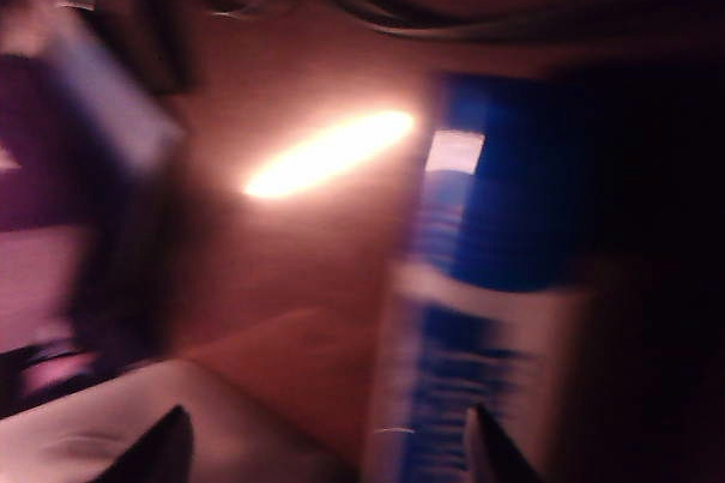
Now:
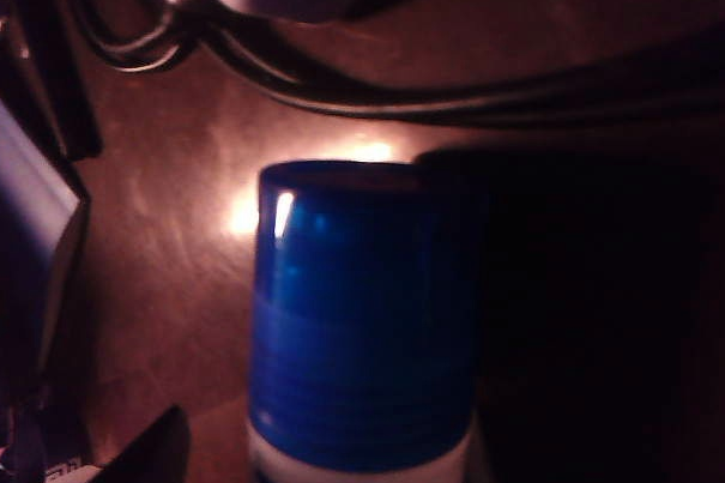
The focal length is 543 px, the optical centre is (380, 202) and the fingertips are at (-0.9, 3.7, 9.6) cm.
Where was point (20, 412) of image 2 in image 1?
[105, 319]
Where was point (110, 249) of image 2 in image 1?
[204, 176]
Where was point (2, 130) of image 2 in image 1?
[100, 69]
